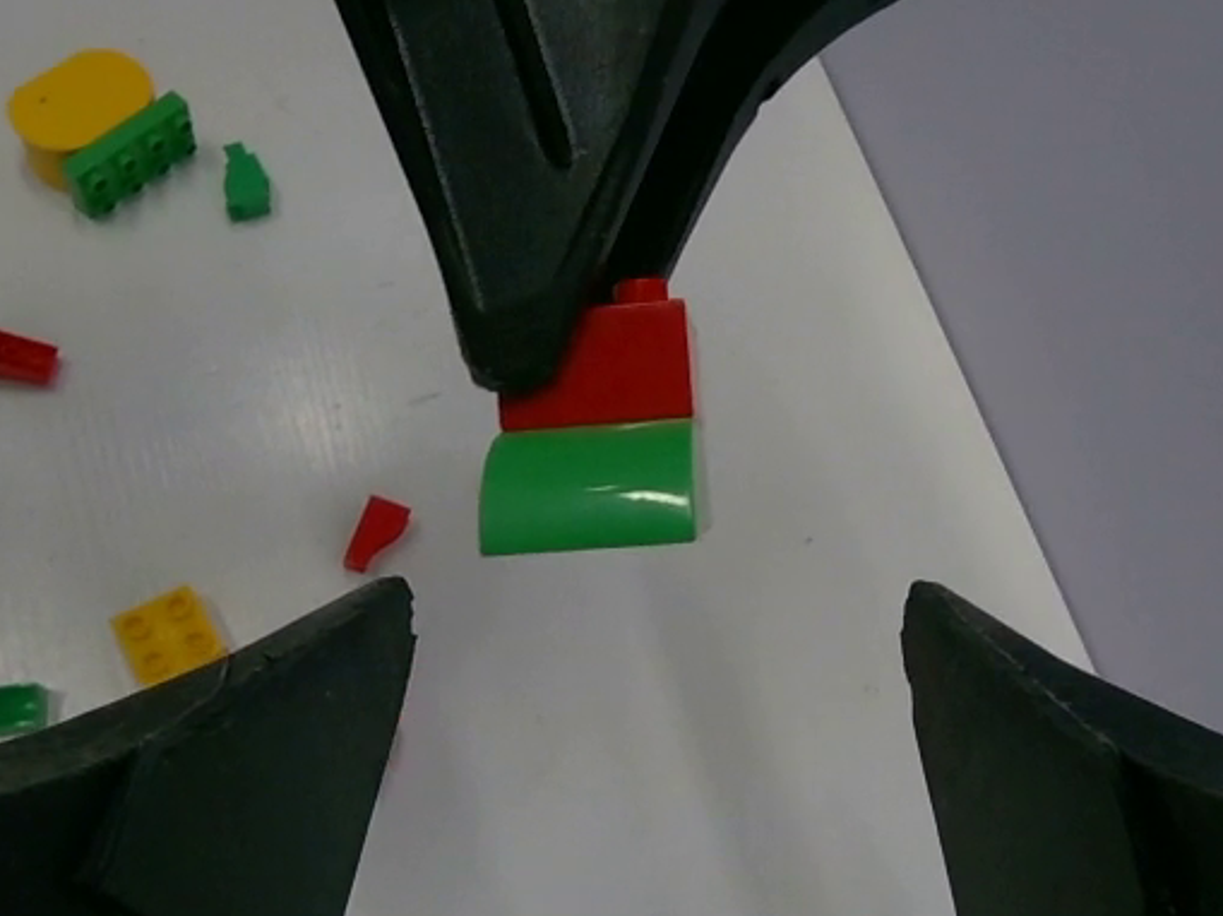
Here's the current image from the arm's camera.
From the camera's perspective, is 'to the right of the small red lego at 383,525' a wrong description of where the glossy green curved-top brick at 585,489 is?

no

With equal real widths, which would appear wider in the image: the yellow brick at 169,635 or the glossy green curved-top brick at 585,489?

the glossy green curved-top brick

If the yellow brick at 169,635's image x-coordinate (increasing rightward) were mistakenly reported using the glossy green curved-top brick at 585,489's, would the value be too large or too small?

too large

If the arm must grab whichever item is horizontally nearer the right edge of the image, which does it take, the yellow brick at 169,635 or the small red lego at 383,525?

the small red lego

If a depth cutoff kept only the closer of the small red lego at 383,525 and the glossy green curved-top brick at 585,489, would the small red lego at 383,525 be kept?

no

